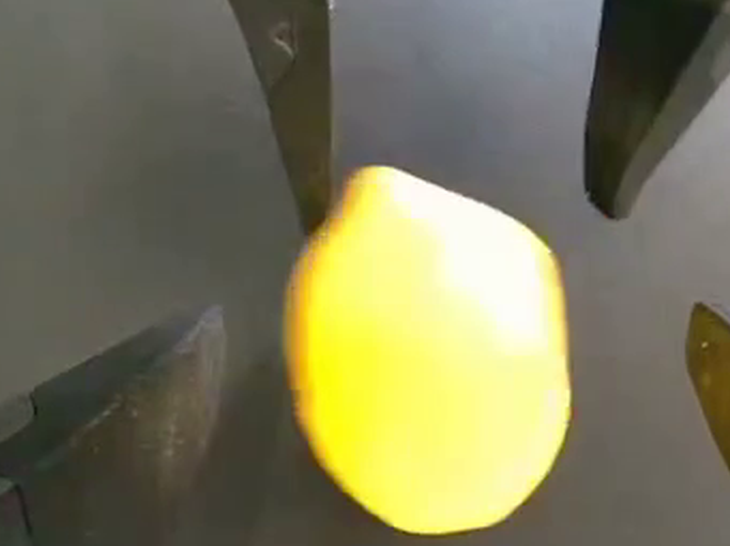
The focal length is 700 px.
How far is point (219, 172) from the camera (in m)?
0.164
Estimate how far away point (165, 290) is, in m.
0.154
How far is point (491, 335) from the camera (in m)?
0.110
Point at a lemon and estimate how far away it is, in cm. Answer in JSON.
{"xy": [427, 322], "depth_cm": 11.0}
